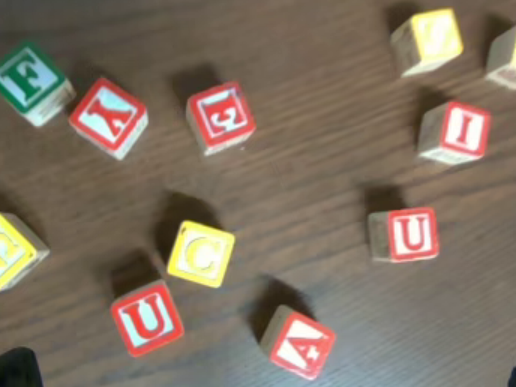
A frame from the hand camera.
Operator: If a tool must reach the yellow-faced cube at (0, 249) from the side not facing the red-lettered cube at (219, 114), is that left or right, from the camera's view?
Robot: left
Operator: Splitting the picture with one vertical line so the red-lettered cube at (219, 114) and the yellow-faced cube at (0, 249) land on different sides, which side gets the yellow-faced cube at (0, 249): right or left?
Robot: left
Operator: Taking error as where the robot ended minus where it should be, in image x increasing rightward: if it should be at the green-faced cube at (26, 77) but ended at the red-bordered cube at (110, 116), is the error negative or positive?
Robot: positive
Operator: Counting pixel columns from the left edge, does the red-bordered cube at (110, 116) come before the middle column?
Robot: yes
Operator: If the gripper ignored the item closer to the image's top edge, which of the yellow-faced cube at (0, 249) or the green-faced cube at (26, 77) would it pick?
Robot: the yellow-faced cube
